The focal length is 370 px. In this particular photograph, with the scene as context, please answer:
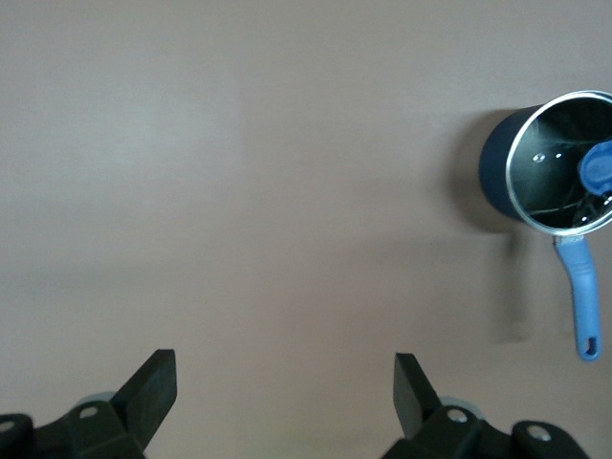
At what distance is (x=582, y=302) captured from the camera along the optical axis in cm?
47.7

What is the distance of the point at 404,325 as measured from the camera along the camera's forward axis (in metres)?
0.569

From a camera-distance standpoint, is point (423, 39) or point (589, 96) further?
point (423, 39)

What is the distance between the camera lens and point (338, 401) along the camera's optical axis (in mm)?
592

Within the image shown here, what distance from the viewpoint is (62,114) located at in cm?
49.5

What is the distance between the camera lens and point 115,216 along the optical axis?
1.719 feet

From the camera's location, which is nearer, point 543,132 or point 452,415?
point 452,415

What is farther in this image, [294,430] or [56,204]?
[294,430]

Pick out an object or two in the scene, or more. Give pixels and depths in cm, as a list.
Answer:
- lidded pot (559, 162): 50.9 cm

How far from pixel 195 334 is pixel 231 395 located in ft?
0.385

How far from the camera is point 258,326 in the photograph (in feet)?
1.848

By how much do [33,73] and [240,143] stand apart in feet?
0.928

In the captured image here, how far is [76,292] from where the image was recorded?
54.5 cm

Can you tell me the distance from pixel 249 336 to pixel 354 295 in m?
0.172

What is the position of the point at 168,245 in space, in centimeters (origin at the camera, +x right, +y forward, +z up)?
(-20.3, 53.4, -1.7)

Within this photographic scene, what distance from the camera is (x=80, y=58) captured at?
18.98 inches

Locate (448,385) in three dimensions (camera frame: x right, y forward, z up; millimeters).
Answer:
(225, 592, -245)

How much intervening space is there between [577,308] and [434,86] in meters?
0.350
